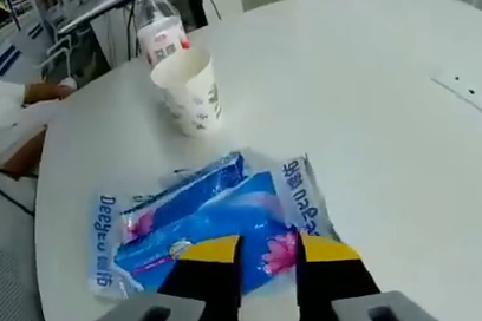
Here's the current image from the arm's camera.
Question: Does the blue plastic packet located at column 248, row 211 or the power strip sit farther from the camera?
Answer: the power strip

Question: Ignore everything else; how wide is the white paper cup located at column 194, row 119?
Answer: 2.1 inches

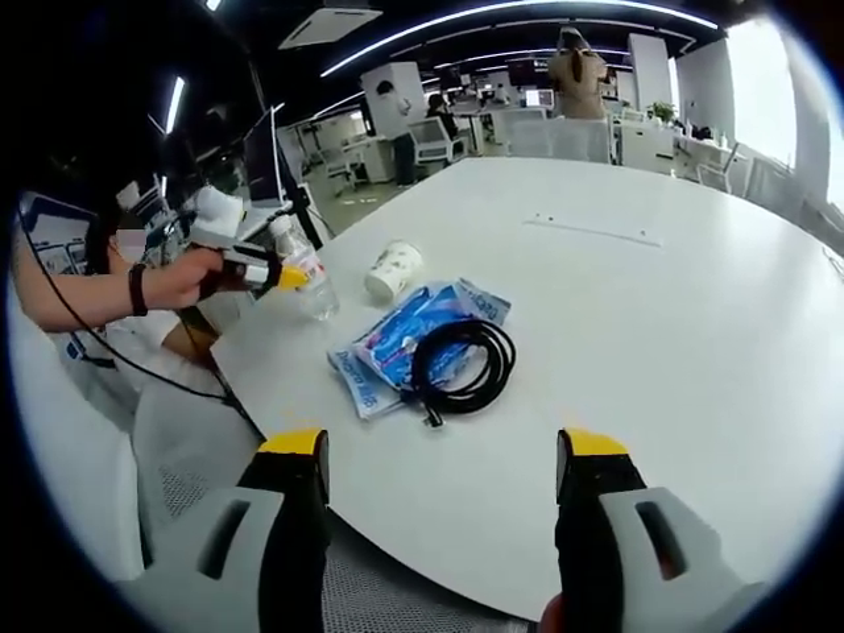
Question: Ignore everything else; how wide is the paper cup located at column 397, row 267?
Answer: 2.4 inches

